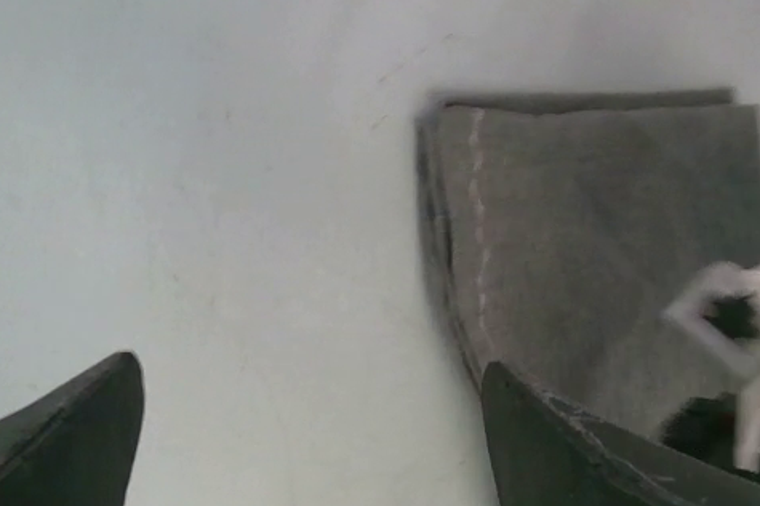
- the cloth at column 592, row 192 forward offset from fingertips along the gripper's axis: 8.0 inches
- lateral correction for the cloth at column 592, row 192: right
